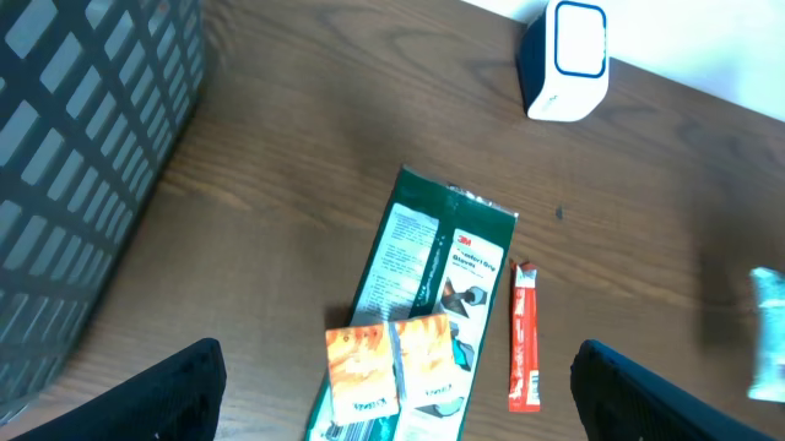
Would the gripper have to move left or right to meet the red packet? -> right
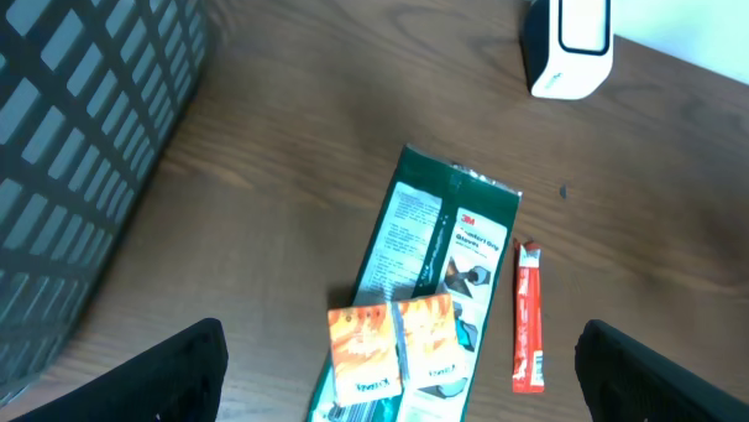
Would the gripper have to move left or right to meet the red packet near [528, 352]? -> right
